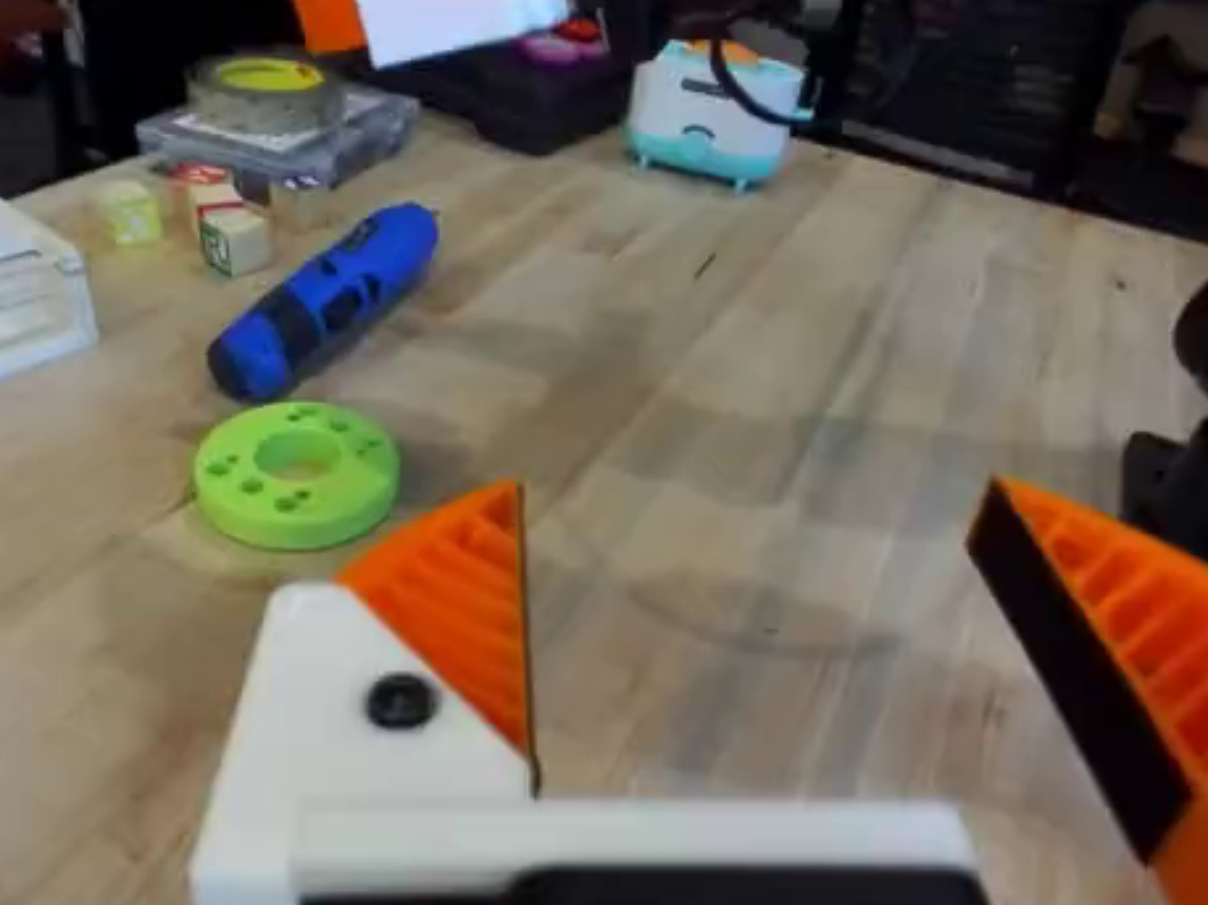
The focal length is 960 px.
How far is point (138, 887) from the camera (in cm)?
28.6
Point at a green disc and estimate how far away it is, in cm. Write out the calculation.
Location: (293, 464)
Opposite edges: (193, 476), (396, 476)
Span in the image = 396 - 193 = 203 px
True span ≈ 8.6 cm
Distance = focal length · true span / span in the image = 960 · 8.6 / 203 = 40.7 cm
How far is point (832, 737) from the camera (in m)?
0.357
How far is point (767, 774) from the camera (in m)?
0.341
